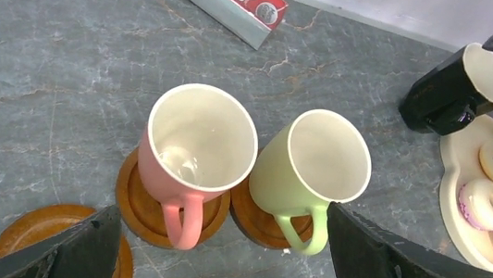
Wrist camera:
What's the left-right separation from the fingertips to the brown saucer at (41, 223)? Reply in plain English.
0.149 metres left or so.
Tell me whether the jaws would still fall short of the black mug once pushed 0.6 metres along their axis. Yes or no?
no
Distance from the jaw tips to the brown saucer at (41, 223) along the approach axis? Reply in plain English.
Roughly 0.074 metres.
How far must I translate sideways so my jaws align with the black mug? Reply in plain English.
It's 0.278 metres right.
